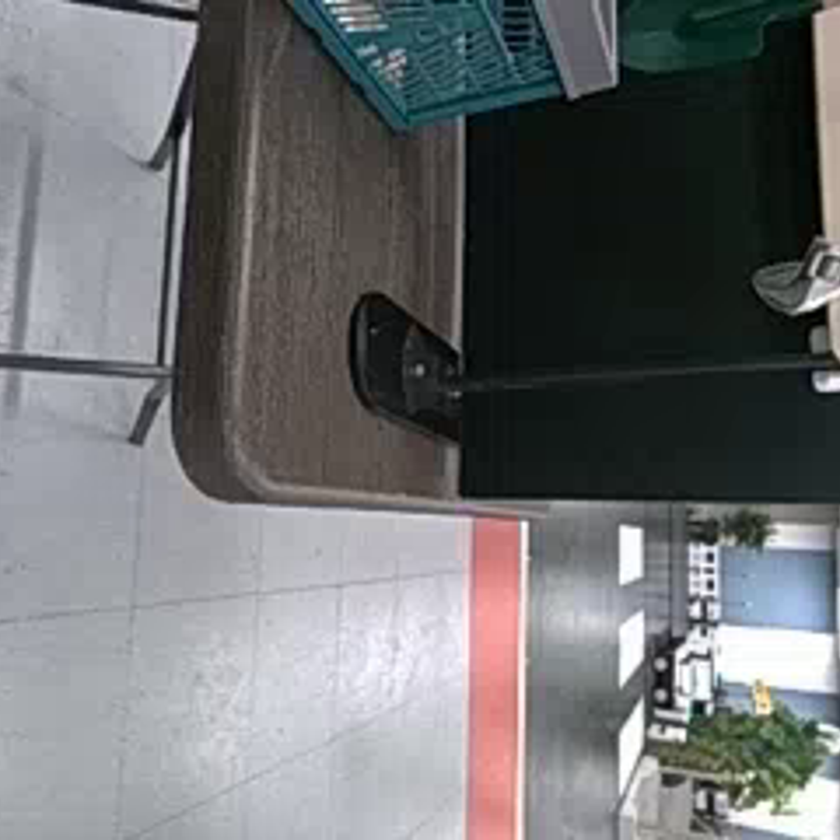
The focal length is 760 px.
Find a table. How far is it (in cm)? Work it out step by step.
Location: (320, 264)
Opposite edges: (312, 503), (320, 52)
Apparent size = sqrt((320 - 312)^2 + (503 - 52)^2) = 451 px
True size: about 25.3 cm
Distance from the camera = focal length * true size / apparent size = 760 * 25.3 / 451 = 42.6 cm
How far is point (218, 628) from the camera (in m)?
1.447
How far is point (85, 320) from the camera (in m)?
1.173
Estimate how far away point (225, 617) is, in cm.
147.0
